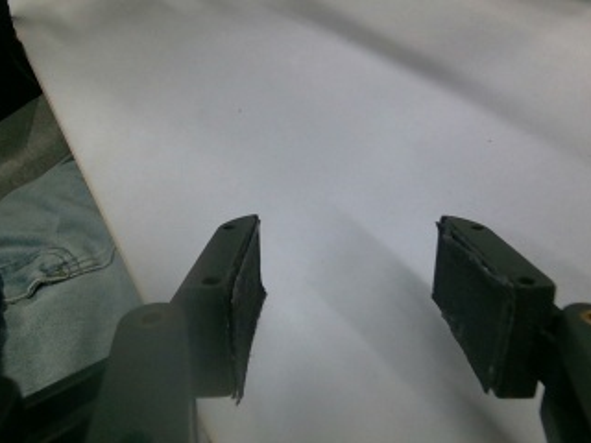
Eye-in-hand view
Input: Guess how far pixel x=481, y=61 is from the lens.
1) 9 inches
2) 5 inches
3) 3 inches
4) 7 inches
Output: 4
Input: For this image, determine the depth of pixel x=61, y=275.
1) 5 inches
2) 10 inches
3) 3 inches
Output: 2
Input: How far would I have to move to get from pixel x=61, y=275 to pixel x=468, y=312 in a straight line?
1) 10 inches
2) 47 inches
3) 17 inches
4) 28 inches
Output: 1
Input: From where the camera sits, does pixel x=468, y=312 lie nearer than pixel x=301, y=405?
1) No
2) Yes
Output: 2
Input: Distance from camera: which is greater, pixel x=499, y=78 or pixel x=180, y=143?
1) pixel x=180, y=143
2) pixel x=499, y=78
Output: 1
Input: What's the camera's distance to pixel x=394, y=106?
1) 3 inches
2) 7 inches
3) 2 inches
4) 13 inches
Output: 2
